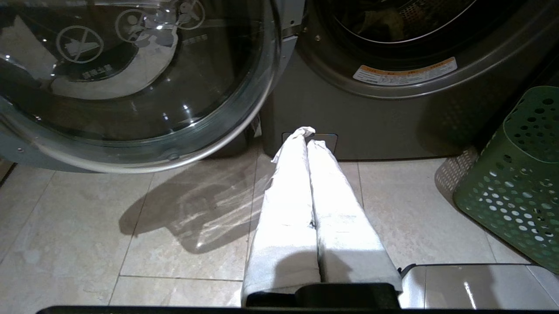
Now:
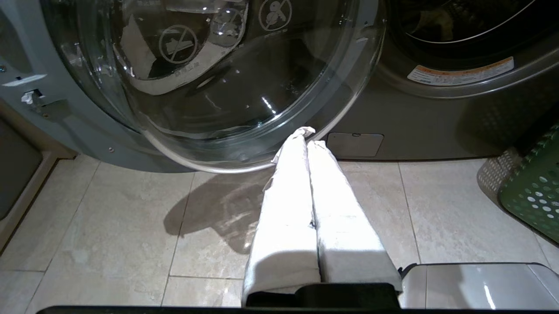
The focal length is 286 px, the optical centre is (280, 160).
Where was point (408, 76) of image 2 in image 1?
[354, 77]
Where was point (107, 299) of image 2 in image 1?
[55, 299]
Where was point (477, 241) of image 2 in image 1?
[428, 241]
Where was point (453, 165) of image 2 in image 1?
[412, 165]
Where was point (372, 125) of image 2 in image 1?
[324, 125]
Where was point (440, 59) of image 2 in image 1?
[385, 59]
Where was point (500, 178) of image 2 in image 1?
[457, 178]
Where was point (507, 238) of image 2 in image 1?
[458, 238]
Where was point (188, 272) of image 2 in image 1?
[139, 272]
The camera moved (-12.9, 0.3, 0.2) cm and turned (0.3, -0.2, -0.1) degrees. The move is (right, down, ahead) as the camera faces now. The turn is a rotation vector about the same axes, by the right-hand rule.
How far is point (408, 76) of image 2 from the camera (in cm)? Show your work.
Match in image 1: (354, 77)
Lens distortion: small
Corrected for the turn = (354, 77) rotated by (-0.3, 0.2, 0.1) degrees = (355, 79)
Shift in x = 355 - 408 = -53 px
Pixels from centre = 355 - 280 = 75 px
Depth = (focal length * move right - pixels from centre * move ahead) / shift = (286 * (-12.9) - 75 * 0.2) / (-53) = (-3689.4 - 15) / (-53) = -3704.4 / (-53) = 69.9 cm
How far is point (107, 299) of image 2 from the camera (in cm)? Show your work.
Match in image 1: (55, 299)
Lens distortion: small
Corrected for the turn = (55, 299) rotated by (-0.3, 0.2, 0.1) degrees = (56, 300)
Shift in x = 56 - 107 = -51 px
Pixels from centre = 56 - 280 = -224 px
Depth = (focal length * move right - pixels from centre * move ahead) / shift = (286 * (-12.9) - (-224) * 0.2) / (-51) = (-3689.4 - (-44.8)) / (-51) = -3644.6 / (-51) = 71.5 cm
